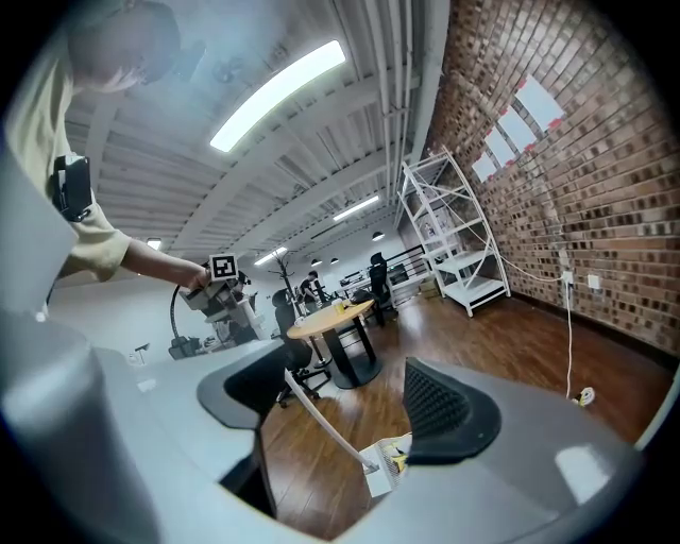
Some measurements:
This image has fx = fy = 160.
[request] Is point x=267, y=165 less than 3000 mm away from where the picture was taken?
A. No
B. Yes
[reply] B.
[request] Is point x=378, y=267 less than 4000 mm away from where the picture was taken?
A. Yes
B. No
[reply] A.
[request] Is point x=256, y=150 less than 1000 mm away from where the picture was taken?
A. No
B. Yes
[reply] A.
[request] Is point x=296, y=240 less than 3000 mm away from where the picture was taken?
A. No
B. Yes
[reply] A.
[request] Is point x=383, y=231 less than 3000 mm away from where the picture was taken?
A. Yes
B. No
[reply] B.
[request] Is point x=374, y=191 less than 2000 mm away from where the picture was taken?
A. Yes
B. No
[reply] B.
